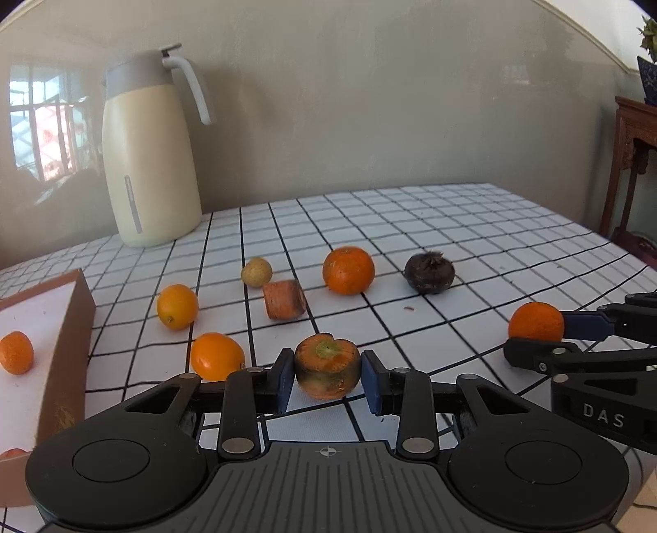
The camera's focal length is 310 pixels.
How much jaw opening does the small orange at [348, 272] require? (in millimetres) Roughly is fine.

42

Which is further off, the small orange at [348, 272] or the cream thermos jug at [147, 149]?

cream thermos jug

